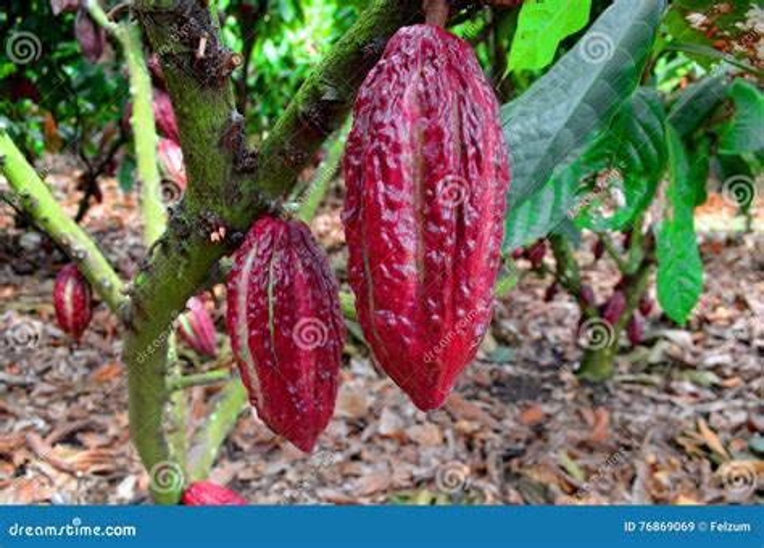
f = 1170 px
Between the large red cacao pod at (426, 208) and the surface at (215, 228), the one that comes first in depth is the large red cacao pod at (426, 208).
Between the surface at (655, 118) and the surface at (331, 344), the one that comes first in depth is the surface at (331, 344).
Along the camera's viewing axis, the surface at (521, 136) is 27.2 inches out.
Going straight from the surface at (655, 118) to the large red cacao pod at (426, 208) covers 13.7 inches.
